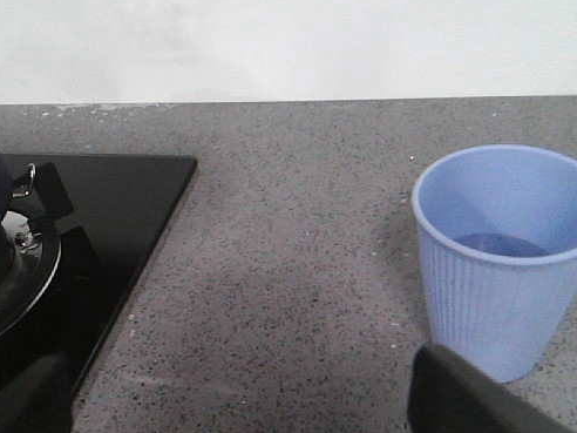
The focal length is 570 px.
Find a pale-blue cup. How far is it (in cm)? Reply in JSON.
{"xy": [516, 218], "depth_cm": 27.7}
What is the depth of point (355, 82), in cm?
51.9
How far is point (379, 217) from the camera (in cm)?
41.6
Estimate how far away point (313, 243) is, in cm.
40.9
